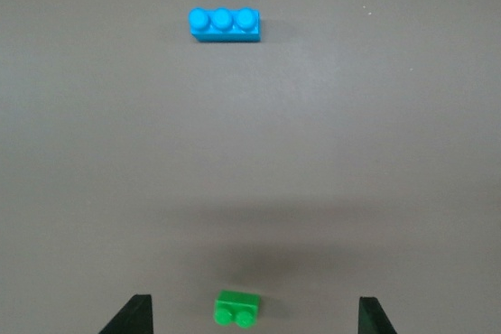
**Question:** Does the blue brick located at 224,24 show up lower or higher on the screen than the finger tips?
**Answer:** higher

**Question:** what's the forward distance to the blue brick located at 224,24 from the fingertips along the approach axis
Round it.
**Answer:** around 33 centimeters

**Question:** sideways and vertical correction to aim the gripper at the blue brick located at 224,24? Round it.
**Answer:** 6 centimeters left and 23 centimeters up

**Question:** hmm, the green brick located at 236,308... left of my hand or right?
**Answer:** left

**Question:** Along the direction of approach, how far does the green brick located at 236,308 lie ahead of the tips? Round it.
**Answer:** around 35 centimeters

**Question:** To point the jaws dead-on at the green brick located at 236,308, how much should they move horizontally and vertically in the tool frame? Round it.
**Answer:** 6 centimeters left and 18 centimeters down

